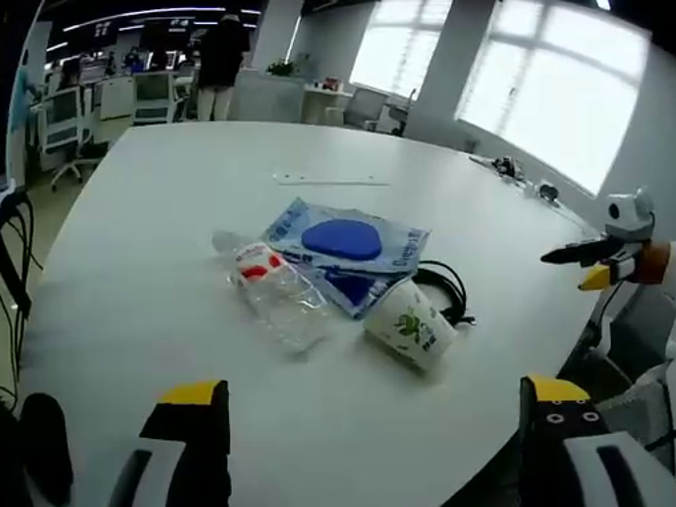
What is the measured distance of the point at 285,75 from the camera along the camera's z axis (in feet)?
10.122

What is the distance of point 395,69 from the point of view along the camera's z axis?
10.725ft

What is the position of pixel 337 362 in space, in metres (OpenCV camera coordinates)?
(-0.003, 0.108, 0.265)

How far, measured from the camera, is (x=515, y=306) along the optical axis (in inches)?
15.72

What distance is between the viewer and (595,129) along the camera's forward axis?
1.392m

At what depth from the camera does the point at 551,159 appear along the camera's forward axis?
1.830 meters

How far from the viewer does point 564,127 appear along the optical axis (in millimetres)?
1642

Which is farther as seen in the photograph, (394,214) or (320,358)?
(394,214)

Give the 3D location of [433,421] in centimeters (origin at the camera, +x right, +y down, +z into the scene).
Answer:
(8.7, 16.2, 22.3)

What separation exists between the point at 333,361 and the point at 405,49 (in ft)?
13.540

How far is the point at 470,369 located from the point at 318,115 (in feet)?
11.755

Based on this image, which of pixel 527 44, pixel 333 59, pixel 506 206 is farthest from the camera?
pixel 333 59

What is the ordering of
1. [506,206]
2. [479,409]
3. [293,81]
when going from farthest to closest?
[293,81] → [506,206] → [479,409]

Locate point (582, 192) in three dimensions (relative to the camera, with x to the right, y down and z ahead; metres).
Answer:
(1.976, -0.530, 1.615)

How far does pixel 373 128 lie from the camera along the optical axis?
9.401 feet

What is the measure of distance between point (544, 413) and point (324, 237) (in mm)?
332

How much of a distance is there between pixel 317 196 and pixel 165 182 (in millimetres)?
320

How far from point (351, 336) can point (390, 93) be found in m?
3.955

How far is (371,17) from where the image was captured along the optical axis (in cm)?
342.7

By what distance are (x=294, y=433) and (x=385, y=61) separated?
4.415 m

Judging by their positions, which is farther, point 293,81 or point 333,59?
point 333,59

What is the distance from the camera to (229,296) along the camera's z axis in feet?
0.994

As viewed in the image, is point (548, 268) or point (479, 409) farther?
point (548, 268)
